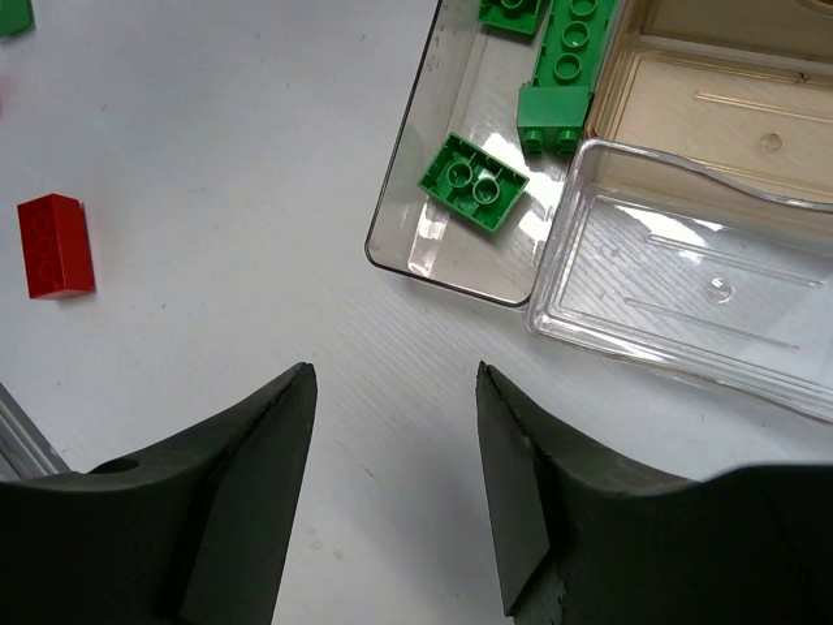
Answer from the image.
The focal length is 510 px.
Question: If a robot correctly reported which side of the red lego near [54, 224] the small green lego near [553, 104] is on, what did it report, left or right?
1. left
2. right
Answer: 2

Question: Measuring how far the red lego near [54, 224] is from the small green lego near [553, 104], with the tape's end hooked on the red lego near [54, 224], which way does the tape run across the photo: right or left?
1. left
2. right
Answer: 2

